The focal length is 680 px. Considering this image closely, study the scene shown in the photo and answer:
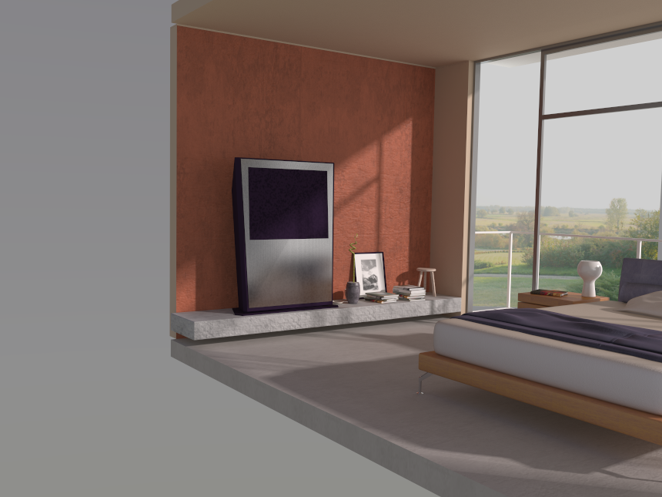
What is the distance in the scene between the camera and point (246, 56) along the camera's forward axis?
7211mm

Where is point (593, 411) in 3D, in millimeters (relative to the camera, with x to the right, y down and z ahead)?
(1504, 934, 3924)

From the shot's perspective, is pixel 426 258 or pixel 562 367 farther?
pixel 426 258

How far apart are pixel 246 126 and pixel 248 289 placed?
1.75m

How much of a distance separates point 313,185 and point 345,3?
2.01 meters

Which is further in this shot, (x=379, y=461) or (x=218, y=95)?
(x=218, y=95)

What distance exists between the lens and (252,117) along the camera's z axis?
730 cm

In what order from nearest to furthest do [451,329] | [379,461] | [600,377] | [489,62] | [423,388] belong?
[600,377] → [379,461] → [451,329] → [423,388] → [489,62]

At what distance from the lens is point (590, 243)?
2481 cm

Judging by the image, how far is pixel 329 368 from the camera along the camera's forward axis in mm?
5851

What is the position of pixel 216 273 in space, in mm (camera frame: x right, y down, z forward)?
(-1205, 260, 7176)

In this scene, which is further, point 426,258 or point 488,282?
point 488,282

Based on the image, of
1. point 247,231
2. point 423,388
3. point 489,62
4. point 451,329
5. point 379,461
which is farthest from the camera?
point 489,62

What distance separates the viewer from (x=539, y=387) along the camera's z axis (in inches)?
167

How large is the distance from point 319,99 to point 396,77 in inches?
46.9

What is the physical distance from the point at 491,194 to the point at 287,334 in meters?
19.0

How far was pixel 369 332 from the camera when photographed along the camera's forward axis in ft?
24.7

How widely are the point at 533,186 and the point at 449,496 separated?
22.5m

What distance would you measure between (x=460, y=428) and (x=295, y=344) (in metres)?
2.74

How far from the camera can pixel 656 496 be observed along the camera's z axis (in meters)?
3.40

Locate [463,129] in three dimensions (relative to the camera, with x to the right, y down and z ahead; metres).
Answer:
(1.62, -1.45, 8.37)

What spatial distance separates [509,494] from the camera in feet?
11.1

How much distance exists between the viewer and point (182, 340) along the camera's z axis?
6874 millimetres
